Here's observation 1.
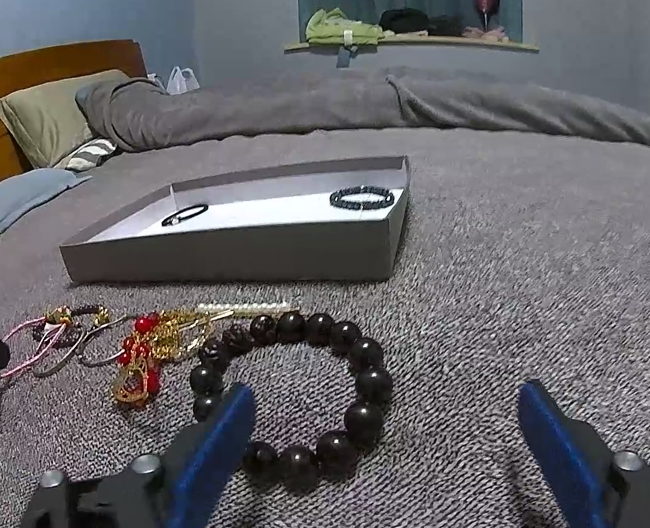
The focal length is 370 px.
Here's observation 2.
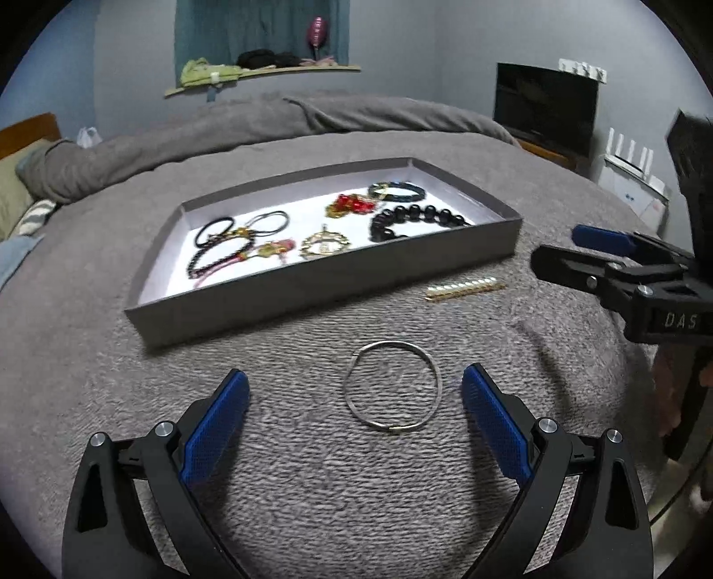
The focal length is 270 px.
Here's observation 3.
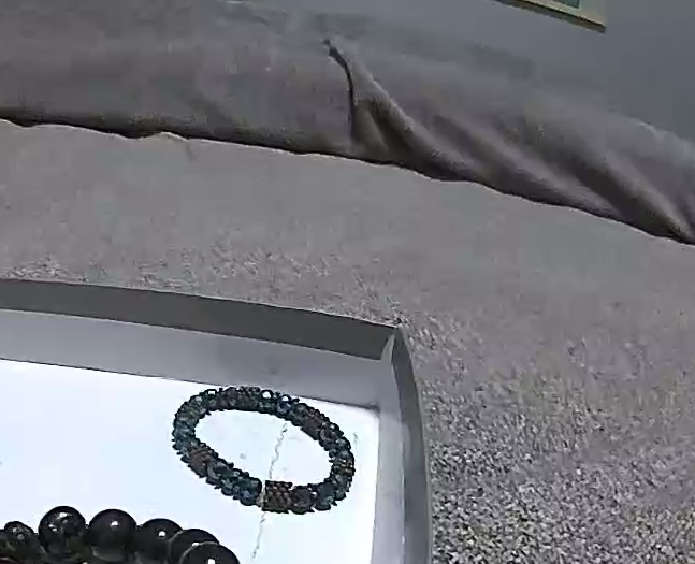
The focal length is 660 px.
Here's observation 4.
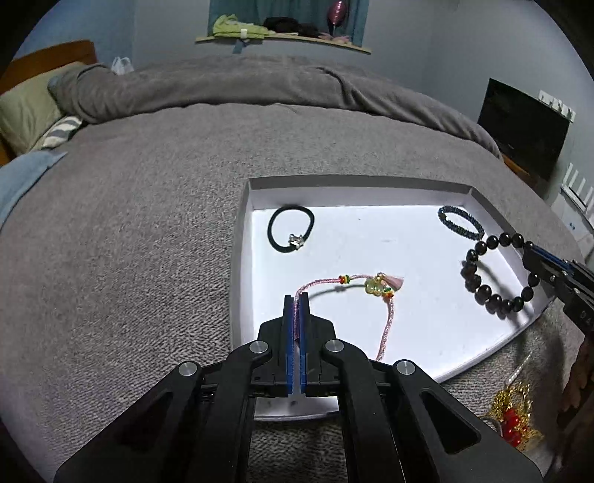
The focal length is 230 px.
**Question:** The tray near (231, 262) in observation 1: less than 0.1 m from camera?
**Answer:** no

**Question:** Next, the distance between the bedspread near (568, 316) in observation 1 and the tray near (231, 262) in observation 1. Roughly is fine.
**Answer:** ~0.19 m

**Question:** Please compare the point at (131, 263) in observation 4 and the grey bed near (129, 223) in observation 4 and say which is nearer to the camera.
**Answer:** The point at (131, 263) in observation 4 is closer to the camera.

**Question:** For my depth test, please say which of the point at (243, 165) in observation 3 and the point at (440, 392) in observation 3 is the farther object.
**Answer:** The farther one is the point at (243, 165) in observation 3.

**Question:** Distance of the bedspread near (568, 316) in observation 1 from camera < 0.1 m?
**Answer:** no

